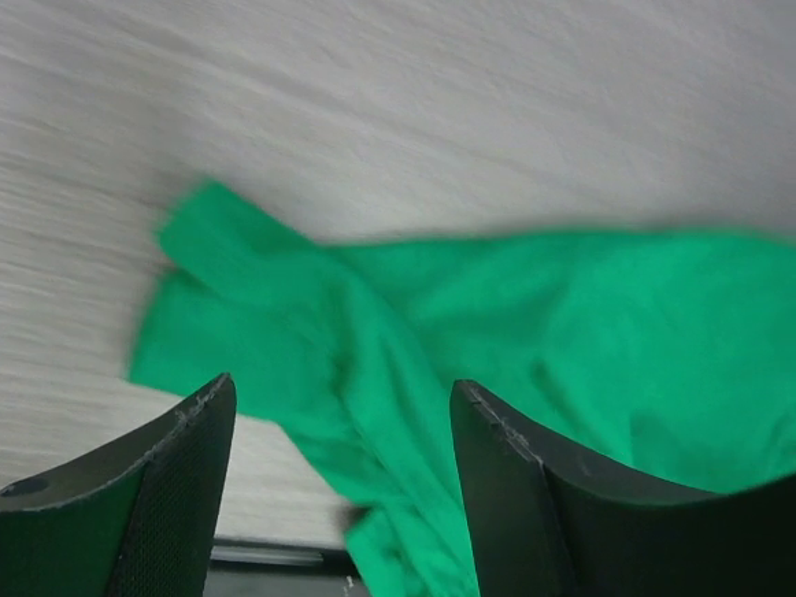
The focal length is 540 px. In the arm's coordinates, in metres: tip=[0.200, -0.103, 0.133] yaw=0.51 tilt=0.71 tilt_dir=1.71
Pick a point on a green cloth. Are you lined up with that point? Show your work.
Green cloth: at (648, 344)
Going straight down, the gripper lands at: (273, 310)
Error right in the image ~ 0.235 m
Error up in the image ~ -0.035 m
Image right, in the arm's axes = (cos(yaw), sin(yaw)) = (cos(0.51), sin(0.51)) = (0.873, 0.488)
Image up, in the arm's axes = (-sin(yaw), cos(yaw)) = (-0.488, 0.873)
Move = error right * image right + error up * image up = 0.235 * (0.873, 0.488) + (-0.035) * (-0.488, 0.873) = (0.222, 0.084) m
New position = tip + move = (0.200, -0.103) + (0.222, 0.084) = (0.422, -0.019) m
Length of the move = sqrt(0.222**2 + 0.084**2) = 0.237 m
Lined up (within 0.02 m)? 0.237 >= 0.02, so no
